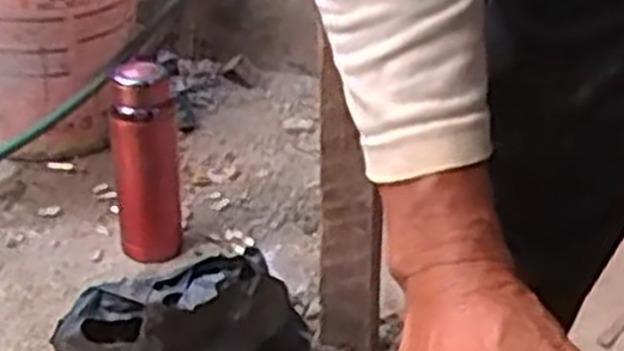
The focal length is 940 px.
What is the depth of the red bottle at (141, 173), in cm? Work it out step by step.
Edges: (140, 60), (149, 263)
Physical size: about 24.2 cm
Size in the image = sqrt((149 - 140)^2 + (263 - 60)^2) = 203 px
Distance from the camera = focal length * physical size / size in the image = 940 * 24.2 / 203 = 112.1 cm
